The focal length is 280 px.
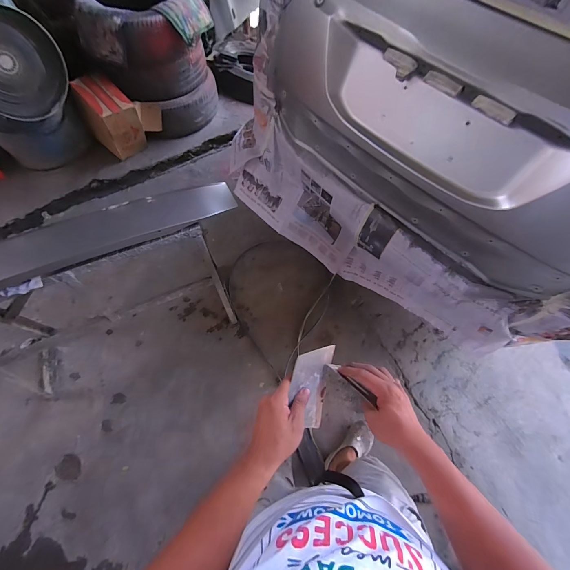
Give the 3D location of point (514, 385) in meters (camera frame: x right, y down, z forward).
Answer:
(1.336, 0.588, 1.660)

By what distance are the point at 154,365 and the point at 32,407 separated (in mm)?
601

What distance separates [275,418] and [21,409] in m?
1.651

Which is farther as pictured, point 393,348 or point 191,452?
point 393,348

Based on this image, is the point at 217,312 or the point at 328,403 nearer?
the point at 328,403

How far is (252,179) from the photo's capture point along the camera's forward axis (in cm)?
165.2

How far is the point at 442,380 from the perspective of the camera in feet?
4.977

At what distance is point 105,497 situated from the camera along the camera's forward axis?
48.70 inches

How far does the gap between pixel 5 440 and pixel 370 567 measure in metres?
1.835

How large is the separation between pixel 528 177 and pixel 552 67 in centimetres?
23.7

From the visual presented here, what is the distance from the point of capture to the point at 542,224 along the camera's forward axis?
0.807 meters

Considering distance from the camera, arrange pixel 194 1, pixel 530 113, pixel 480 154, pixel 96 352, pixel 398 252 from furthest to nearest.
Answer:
1. pixel 194 1
2. pixel 96 352
3. pixel 398 252
4. pixel 480 154
5. pixel 530 113

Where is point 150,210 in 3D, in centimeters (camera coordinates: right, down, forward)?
(-60.4, -33.5, 127.7)

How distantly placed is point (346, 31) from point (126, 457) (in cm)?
185.5

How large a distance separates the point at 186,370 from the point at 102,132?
1791mm

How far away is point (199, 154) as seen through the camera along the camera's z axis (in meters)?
2.302

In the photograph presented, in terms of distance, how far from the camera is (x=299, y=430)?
0.414 m

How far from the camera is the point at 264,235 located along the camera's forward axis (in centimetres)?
202.2

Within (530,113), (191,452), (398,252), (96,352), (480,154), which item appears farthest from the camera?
(96,352)

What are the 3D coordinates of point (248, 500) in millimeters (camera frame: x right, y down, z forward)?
(-48, 286, 377)

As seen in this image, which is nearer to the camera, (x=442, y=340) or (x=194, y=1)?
(x=442, y=340)

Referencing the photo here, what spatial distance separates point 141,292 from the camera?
5.812 feet

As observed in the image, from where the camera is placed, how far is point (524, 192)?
2.558ft
